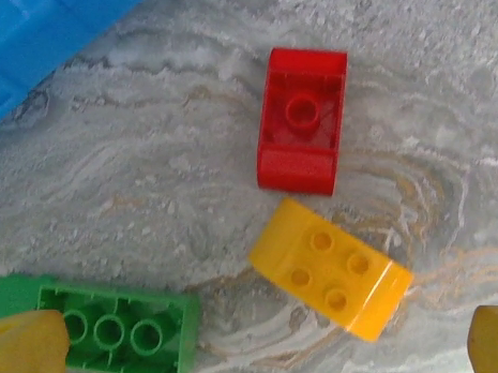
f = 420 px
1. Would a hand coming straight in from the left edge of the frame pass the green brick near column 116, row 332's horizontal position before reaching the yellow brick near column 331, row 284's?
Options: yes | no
yes
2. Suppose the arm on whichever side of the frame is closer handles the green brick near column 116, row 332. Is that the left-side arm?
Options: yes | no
yes
